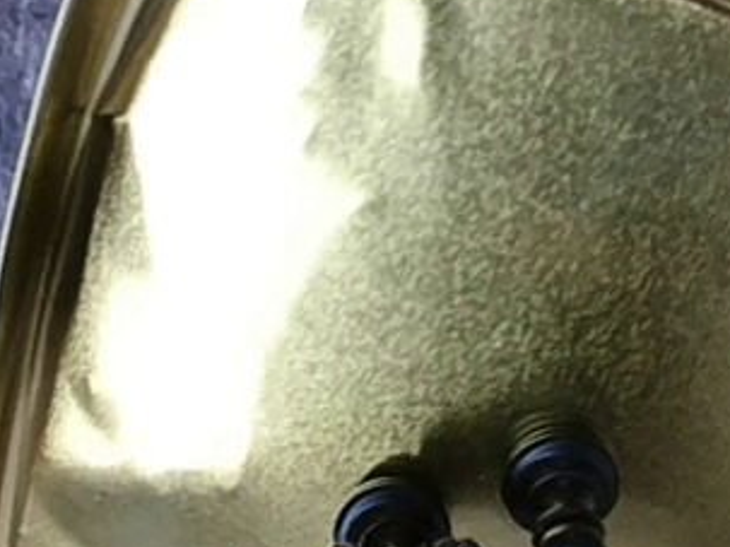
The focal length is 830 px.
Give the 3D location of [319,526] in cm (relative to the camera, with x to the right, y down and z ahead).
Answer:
(-0.7, 3.7, 11.7)

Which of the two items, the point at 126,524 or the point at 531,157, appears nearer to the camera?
the point at 531,157

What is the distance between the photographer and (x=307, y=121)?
0.10 meters

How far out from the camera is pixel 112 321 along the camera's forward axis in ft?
0.38

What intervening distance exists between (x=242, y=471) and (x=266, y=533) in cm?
1.1

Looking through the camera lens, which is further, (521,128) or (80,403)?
(80,403)

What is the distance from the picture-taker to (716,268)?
0.10 meters

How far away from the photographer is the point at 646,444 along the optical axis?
0.348ft

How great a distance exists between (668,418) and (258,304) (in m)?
0.06

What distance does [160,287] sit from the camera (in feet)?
0.37

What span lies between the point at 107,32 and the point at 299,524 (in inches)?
2.90

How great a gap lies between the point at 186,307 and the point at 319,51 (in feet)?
0.13

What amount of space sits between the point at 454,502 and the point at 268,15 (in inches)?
2.77

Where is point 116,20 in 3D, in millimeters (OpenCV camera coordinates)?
(-33, -32, 101)

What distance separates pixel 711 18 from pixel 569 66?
0.02m

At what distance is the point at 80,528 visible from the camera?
0.13 m

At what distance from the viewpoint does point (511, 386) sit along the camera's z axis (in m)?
0.11

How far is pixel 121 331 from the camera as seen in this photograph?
0.12 m

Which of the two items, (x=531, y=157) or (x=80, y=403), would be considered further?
(x=80, y=403)

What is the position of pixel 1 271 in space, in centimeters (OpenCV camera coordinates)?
(-4.8, 0.1, 10.2)

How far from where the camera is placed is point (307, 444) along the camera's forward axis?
11.4 centimetres
